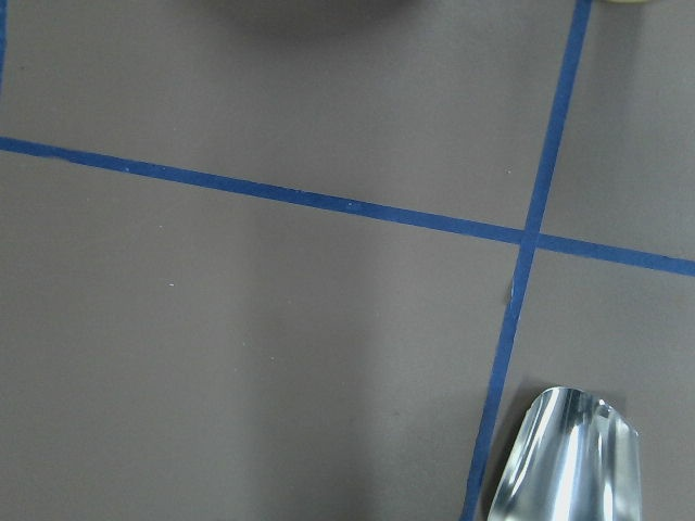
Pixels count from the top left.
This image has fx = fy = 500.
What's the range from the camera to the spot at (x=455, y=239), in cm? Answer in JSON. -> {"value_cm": 34.2}
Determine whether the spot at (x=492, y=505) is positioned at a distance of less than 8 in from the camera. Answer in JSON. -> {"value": false}
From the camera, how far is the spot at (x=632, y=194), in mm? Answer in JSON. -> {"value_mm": 327}
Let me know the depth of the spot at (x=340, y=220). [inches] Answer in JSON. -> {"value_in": 13.8}
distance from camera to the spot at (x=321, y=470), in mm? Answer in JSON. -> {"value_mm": 368}
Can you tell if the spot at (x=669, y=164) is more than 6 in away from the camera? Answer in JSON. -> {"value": true}
